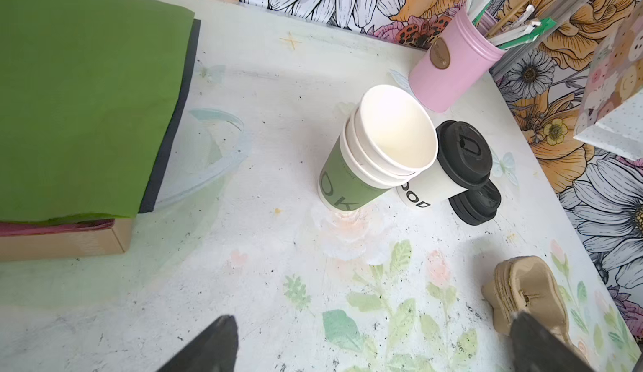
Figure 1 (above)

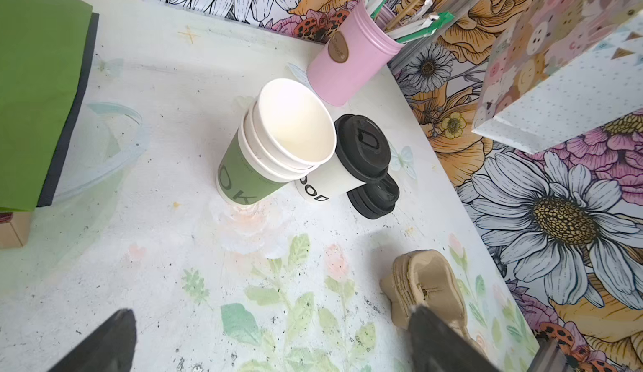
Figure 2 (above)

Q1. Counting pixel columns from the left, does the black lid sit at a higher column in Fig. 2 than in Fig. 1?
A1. no

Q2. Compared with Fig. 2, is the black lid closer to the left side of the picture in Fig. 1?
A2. no

